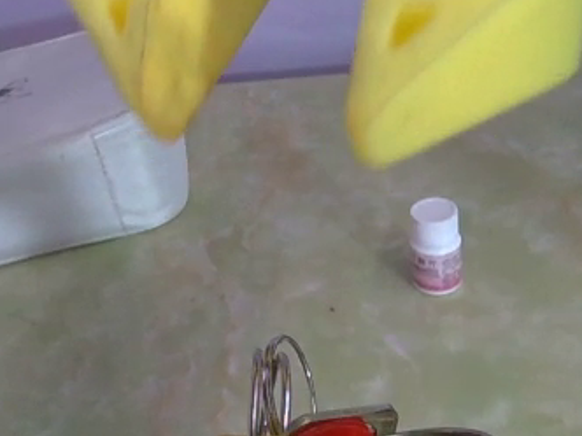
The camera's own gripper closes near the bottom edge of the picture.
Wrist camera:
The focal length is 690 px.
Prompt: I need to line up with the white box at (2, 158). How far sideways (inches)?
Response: 6.8 to the left

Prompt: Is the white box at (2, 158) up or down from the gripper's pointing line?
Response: down

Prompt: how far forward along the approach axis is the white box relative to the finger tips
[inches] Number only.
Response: 14.0

